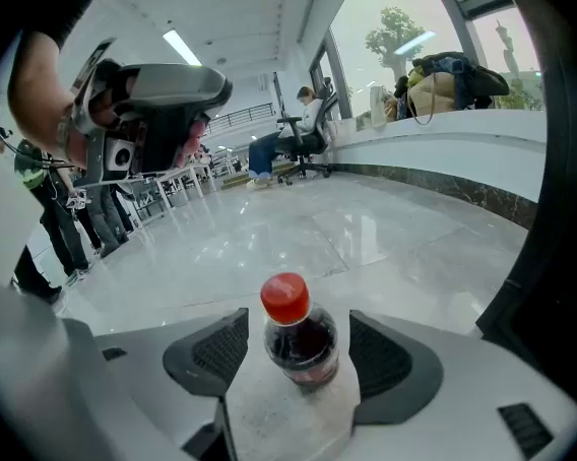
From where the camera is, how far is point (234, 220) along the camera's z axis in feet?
2.690

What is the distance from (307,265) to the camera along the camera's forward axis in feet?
1.158

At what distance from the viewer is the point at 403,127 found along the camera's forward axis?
0.661m

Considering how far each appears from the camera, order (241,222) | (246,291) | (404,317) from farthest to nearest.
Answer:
(241,222)
(246,291)
(404,317)

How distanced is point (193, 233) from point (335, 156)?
73.88 inches

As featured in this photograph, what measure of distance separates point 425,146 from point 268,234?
901 mm

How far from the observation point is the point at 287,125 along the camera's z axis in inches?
53.29

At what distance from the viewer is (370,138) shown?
1.012 metres

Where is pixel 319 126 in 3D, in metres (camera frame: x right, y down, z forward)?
(0.310, -1.075, 1.394)

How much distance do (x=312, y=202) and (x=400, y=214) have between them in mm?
452

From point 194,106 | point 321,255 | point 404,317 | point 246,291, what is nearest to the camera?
point 194,106

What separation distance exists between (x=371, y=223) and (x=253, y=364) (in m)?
0.484

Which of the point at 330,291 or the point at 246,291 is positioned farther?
the point at 246,291

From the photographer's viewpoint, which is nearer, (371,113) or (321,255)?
(321,255)

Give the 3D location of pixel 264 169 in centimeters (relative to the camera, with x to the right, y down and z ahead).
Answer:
(-25.9, -66.4, 159.0)

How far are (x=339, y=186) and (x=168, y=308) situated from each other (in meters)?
1.144

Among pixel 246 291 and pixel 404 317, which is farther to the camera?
pixel 246 291

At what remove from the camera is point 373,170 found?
114.3 centimetres

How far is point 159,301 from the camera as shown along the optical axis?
0.324 metres

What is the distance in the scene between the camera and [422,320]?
0.518 feet

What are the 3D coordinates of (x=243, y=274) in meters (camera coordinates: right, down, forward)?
(-0.115, 0.112, 0.374)

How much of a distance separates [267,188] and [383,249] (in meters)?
1.512

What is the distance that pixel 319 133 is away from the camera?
1.419 metres
